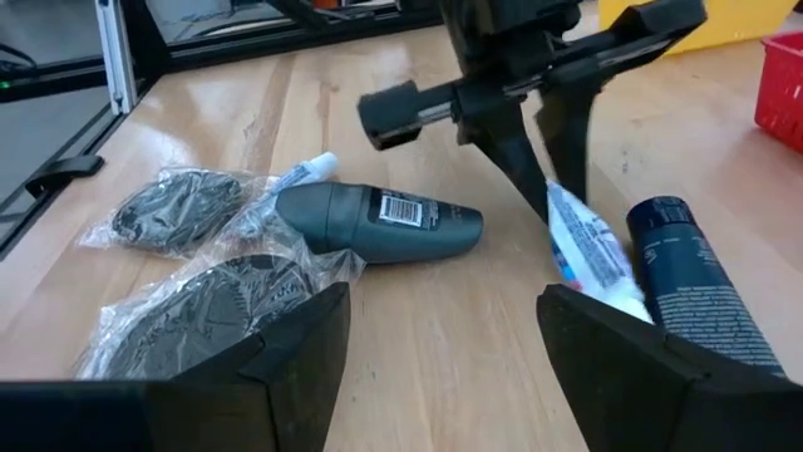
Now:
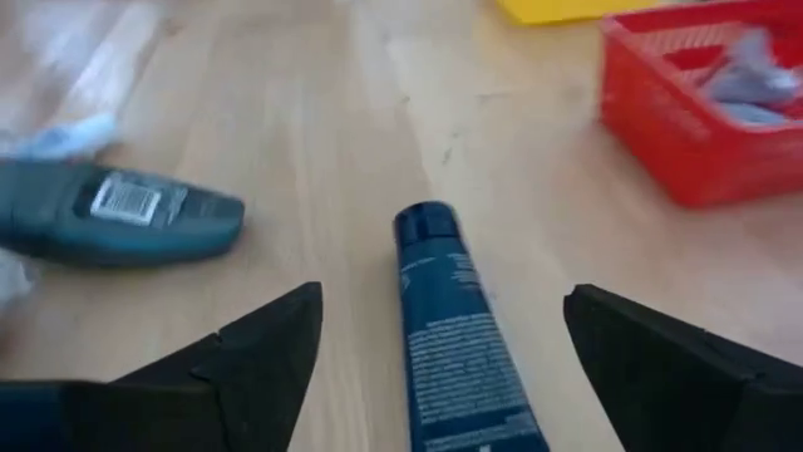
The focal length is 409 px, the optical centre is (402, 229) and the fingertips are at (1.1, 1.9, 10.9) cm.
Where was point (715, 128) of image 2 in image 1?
out of view
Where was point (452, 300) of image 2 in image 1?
[697, 272]
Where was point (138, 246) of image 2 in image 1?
[413, 245]
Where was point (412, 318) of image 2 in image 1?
[659, 283]
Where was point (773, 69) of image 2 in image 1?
out of view
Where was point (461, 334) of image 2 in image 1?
[710, 300]
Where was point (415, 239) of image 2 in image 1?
[653, 226]
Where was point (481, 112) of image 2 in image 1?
[642, 132]
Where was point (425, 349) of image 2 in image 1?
[677, 308]
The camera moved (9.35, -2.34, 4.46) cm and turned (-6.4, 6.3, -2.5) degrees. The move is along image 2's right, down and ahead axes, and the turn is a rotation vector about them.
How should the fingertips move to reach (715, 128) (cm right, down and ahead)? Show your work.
Match in image 1: out of view, so can't triangulate
Depth: about 16.1 cm
Right of the camera: about 12.5 cm
Down from the camera: about -4.0 cm
Offset = (right, down, depth) - fingertips = (12.5, -4.0, 16.1) - (1.1, 1.9, 10.9) = (11.4, -5.9, 5.2) cm
Between the fingers? no
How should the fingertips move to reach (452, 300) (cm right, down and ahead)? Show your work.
Match in image 1: (697, 272)
Lens distortion: small
Corrected for the turn = (697, 272) rotated by (6.4, -6.3, 2.5) degrees = (631, 236)
Parallax in x = 631 - 452 = 179 px
Pixels from centre = 631 - 402 = 229 px
Depth = (focal length * move right - pixels from centre * move ahead) / parallax = (409 * 9.35 - 229 * 4.46) / 179 = (3824.15 - 1021.34) / 179 = 2802.81 / 179 = 15.7 cm
Right of the camera = (x - centre x) * depth / focal length = (452 - 402) * 15.7 / 409 = 1.9 cm
Down from the camera = (y - centre y) * depth / focal length = (300 - 229) * 15.7 / 409 = 2.7 cm
Offset = (right, down, depth) - fingertips = (1.9, 2.7, 15.7) - (1.1, 1.9, 10.9) = (0.8, 0.8, 4.8) cm
Between the fingers? no
